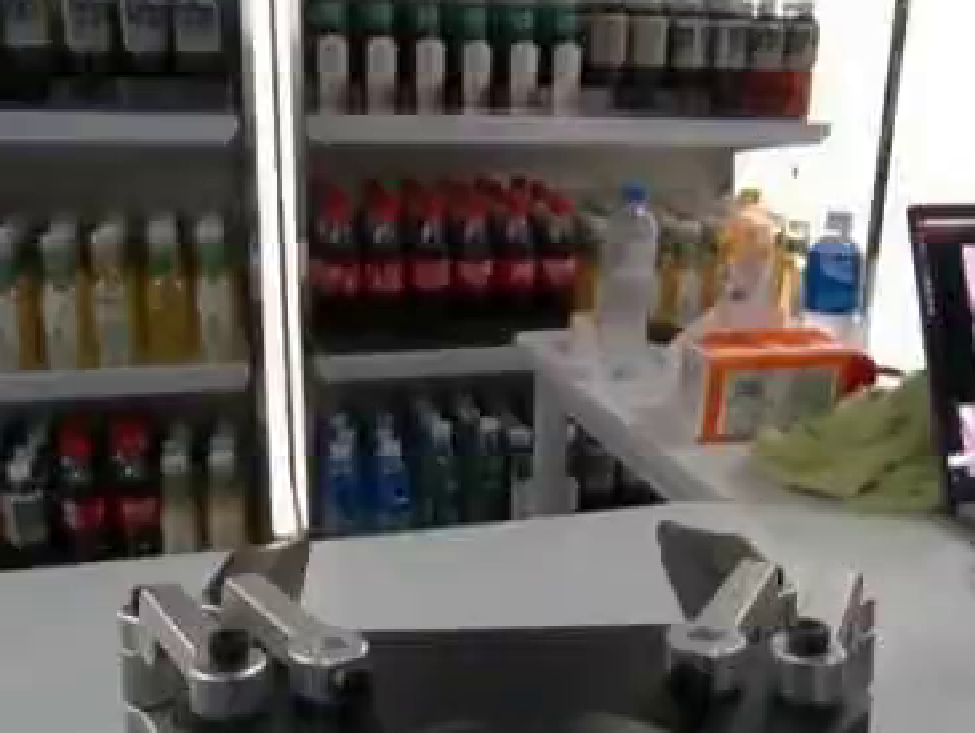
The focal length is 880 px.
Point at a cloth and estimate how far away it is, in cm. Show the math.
Location: (859, 457)
Endpoints: (757, 468), (933, 440)
Span in pixels = sqrt((933 - 757)^2 + (468 - 440)^2) = 178 px
Physical span ≈ 13.8 cm
Depth = focal length * physical span / span in pixels = 880 * 13.8 / 178 = 68.2 cm
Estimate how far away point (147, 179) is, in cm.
155.9
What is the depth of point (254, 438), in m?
1.33
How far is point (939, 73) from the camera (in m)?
2.18
